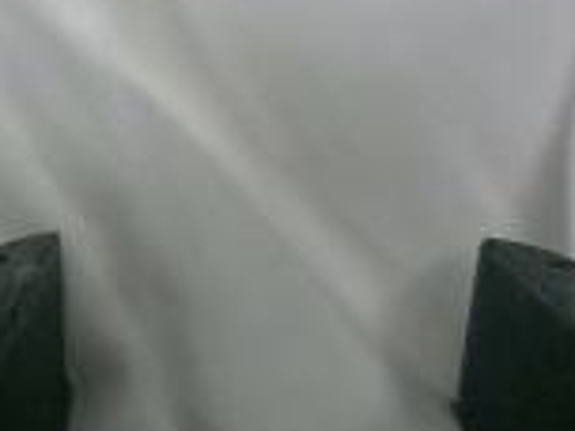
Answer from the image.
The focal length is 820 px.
Please determine how far apart pixel (410, 122) and pixel (406, 281) are. [cm] Format: JSON
=> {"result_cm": 2.8}
What's the length of the vector from pixel (331, 149) to pixel (149, 289)? [cm] Format: JSON
=> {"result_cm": 4.0}
Tell me the distance between the camera and pixel (141, 255). [cm] Format: JSON
=> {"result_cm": 13.8}
How much distance separates the camera from pixel (406, 281)? [cm] Format: JSON
=> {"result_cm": 14.3}
